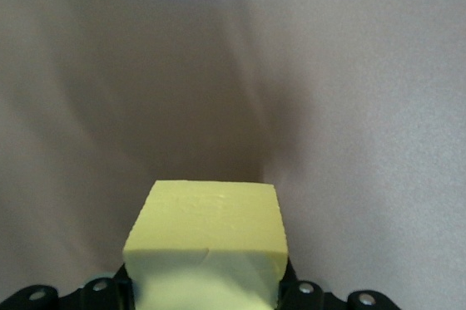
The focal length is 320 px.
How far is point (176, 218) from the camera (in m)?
0.134
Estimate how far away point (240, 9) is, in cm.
16.4
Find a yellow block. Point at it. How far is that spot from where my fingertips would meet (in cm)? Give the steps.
Where the fingertips would meet: at (212, 267), depth ≈ 16.4 cm
Yellow block: at (206, 246), depth ≈ 11.7 cm
Forward = object depth − fingertip depth = 11.7 − 16.4 = -4.7 cm
Right of the fingertips ≈ 0.1 cm
Down from the fingertips ≈ -2.6 cm
Total distance = √(forward² + right² + down²) = √((-4.7)² + 0.1² + (-2.6)²) = 5.4 cm
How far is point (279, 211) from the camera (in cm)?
14.1
